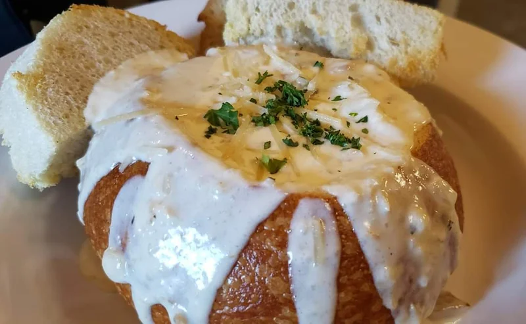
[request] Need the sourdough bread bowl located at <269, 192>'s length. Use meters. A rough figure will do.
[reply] 0.14m
